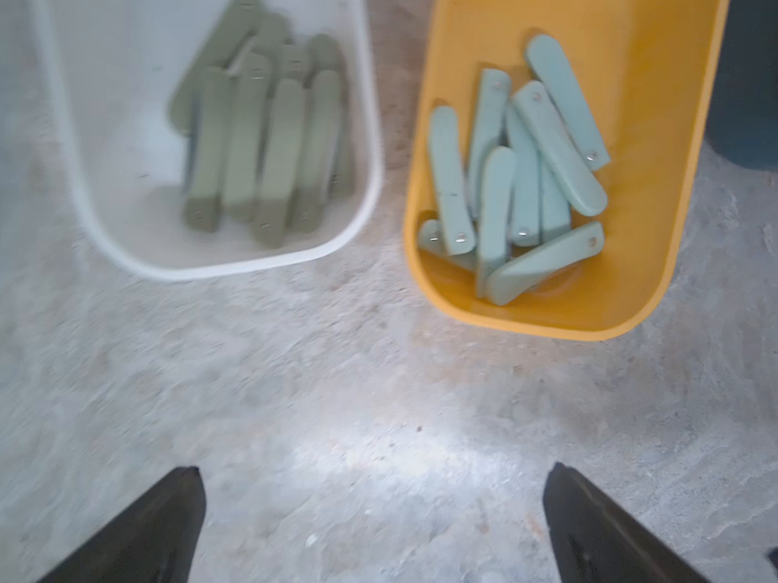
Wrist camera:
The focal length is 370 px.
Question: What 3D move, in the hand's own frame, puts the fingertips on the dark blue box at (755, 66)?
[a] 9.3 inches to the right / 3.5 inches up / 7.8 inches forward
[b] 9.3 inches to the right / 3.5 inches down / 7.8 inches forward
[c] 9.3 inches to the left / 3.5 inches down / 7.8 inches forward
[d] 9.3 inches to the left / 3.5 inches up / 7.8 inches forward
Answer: [a] 9.3 inches to the right / 3.5 inches up / 7.8 inches forward

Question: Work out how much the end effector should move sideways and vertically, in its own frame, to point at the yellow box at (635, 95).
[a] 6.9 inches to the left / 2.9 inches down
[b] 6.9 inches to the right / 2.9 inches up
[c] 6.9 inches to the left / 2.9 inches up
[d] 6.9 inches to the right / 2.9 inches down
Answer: [b] 6.9 inches to the right / 2.9 inches up

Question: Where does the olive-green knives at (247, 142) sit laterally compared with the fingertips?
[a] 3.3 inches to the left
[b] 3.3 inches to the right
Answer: [a] 3.3 inches to the left

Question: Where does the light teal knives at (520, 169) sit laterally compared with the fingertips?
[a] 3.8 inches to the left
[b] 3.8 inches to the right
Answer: [b] 3.8 inches to the right

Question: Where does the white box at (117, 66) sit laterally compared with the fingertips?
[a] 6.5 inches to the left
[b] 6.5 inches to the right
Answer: [a] 6.5 inches to the left

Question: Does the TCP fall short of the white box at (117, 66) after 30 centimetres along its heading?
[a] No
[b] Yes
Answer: [a] No

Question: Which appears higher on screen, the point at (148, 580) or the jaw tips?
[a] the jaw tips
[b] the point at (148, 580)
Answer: [a] the jaw tips

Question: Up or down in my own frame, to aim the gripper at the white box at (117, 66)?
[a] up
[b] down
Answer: [a] up

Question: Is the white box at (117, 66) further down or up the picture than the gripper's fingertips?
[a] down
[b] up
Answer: [b] up

